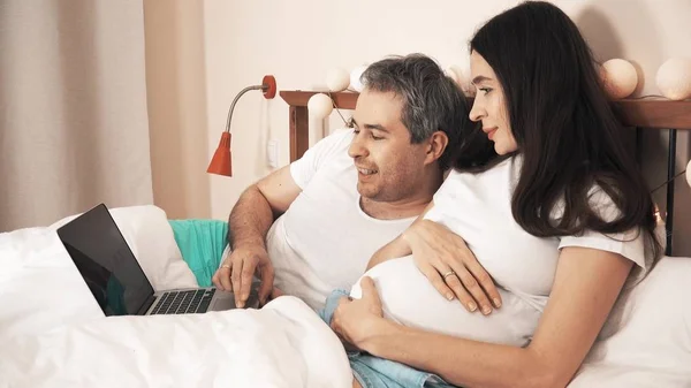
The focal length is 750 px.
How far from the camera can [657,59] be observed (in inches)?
52.8

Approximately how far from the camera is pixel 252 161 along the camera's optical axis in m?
2.73

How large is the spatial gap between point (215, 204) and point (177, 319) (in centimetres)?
187

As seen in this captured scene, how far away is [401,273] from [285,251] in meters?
0.58

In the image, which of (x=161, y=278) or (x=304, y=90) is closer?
(x=161, y=278)

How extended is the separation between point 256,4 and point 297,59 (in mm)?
336

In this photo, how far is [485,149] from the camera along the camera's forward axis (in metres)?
1.47

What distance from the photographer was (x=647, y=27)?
1.35m

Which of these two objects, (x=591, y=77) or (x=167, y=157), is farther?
(x=167, y=157)

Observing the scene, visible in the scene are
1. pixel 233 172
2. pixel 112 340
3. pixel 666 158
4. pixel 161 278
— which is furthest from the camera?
pixel 233 172

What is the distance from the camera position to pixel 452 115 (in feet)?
5.42

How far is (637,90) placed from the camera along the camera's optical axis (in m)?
1.38

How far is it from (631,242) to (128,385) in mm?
766

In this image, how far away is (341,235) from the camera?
1.72 m

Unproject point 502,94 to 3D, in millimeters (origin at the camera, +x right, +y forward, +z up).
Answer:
(275, 1305, 173)

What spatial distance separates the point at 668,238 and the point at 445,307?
1.52 ft

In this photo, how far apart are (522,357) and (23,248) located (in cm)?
100

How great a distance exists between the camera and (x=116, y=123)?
8.80 ft

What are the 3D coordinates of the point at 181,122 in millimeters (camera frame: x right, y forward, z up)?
(-661, 3006, 287)

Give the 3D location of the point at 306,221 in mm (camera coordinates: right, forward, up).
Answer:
(-93, 1797, -67)

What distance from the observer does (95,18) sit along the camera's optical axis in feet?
8.57

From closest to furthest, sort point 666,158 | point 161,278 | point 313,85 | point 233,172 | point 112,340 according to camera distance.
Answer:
point 112,340 < point 666,158 < point 161,278 < point 313,85 < point 233,172
